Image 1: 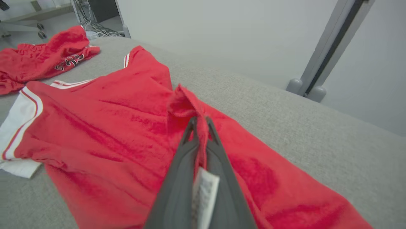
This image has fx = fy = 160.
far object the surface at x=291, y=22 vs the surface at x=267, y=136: the surface at x=291, y=22
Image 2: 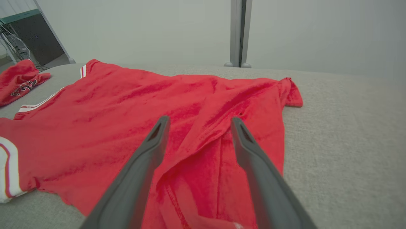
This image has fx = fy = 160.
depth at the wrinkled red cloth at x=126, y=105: 22.8 cm
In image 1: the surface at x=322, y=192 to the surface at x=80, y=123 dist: 26.0 cm
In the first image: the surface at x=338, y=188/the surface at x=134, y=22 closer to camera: the surface at x=338, y=188
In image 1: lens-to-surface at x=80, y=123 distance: 18.6 cm
